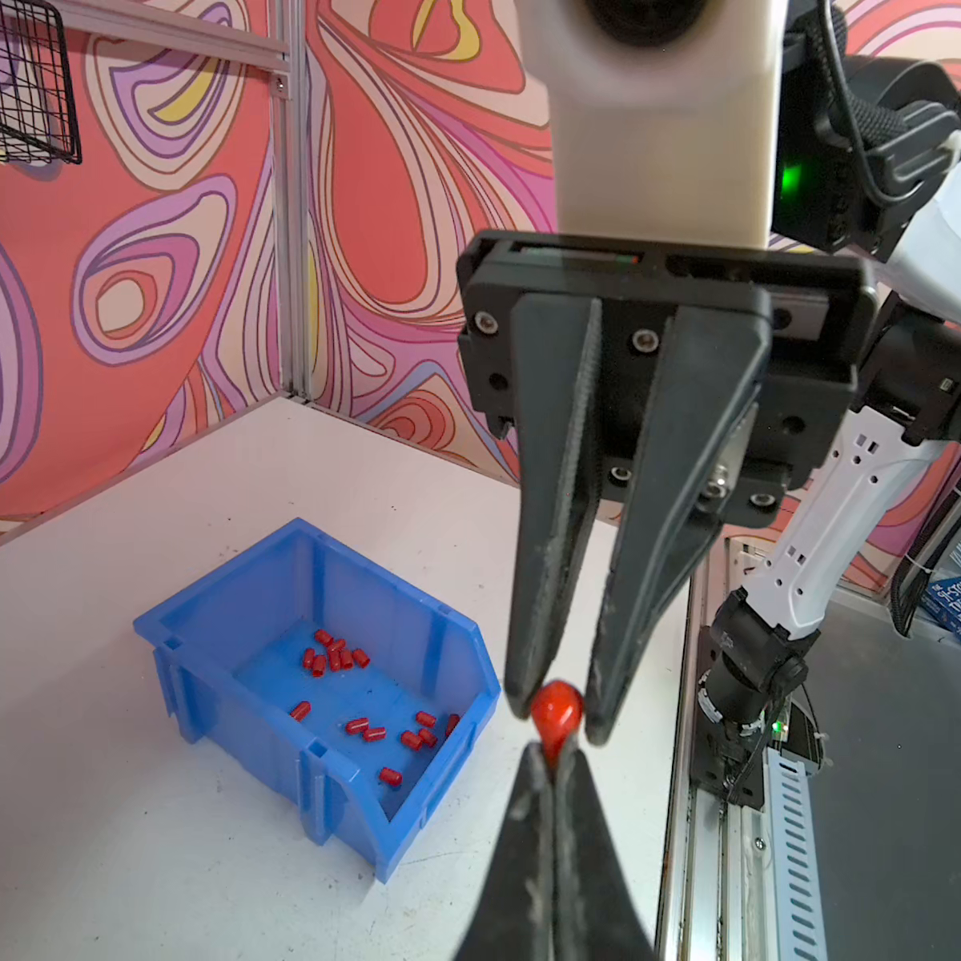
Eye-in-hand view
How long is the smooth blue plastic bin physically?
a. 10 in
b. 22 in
a
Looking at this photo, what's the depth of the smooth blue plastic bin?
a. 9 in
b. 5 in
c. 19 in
c
